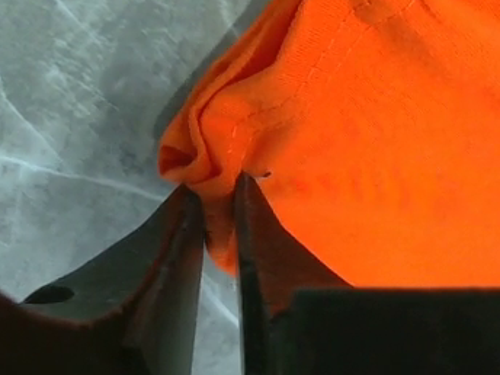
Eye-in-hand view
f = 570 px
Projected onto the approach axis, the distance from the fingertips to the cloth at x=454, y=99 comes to 0.4 in.
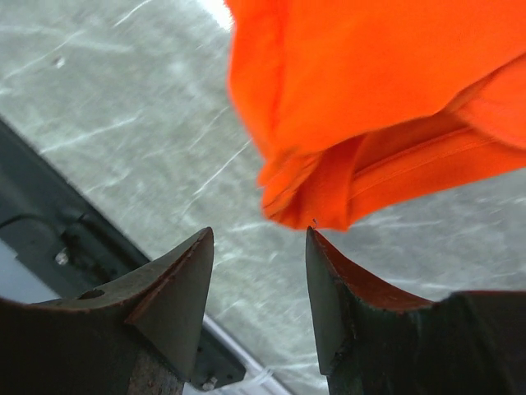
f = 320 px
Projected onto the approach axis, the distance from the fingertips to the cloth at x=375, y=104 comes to 0.5 in.
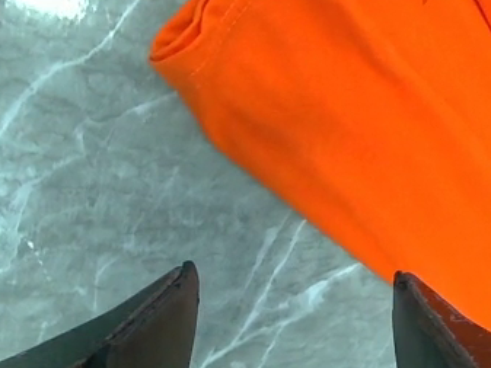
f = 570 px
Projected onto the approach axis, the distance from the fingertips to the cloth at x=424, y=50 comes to 6.8 in.
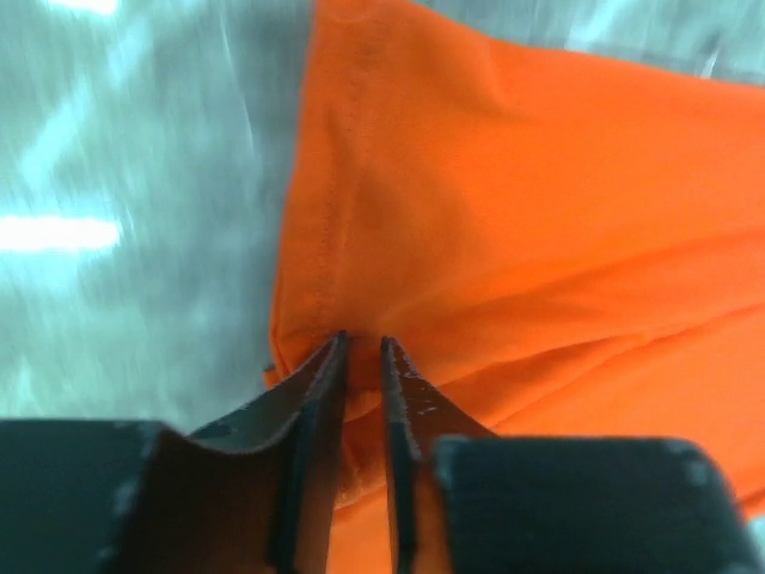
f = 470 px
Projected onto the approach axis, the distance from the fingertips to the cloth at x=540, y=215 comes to 1.3 in.
